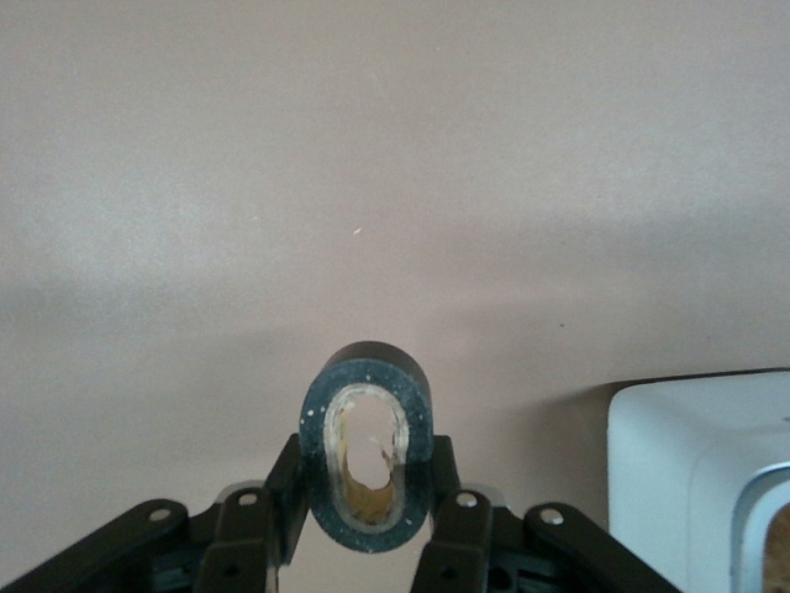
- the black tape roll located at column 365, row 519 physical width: 38 mm
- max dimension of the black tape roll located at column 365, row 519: 62 mm
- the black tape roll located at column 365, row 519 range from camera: 143 mm
